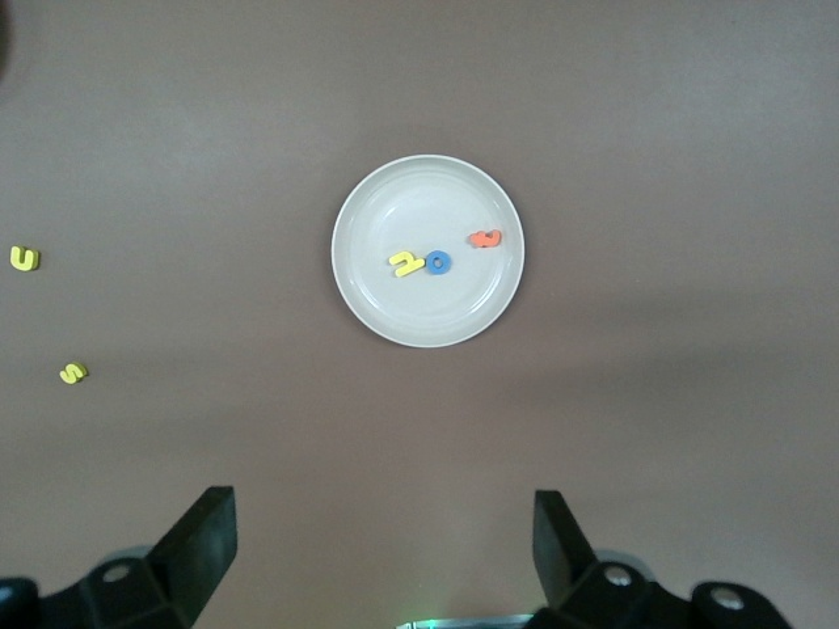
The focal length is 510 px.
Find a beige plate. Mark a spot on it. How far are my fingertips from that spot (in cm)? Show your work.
Where the fingertips would meet: pixel (389, 501), depth ≈ 16.4 cm
Beige plate: pixel (421, 197), depth ≈ 52.7 cm
Forward = object depth - fingertip depth = 52.7 - 16.4 = 36.3 cm
Right of the fingertips ≈ 0.9 cm
Down from the fingertips ≈ -18.4 cm
Straight-line distance = √(forward² + right² + down²) = √(36.3² + 0.9² + (-18.4)²) = 40.7 cm
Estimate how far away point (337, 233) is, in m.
0.519
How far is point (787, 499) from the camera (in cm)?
60.8
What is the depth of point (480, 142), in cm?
52.0
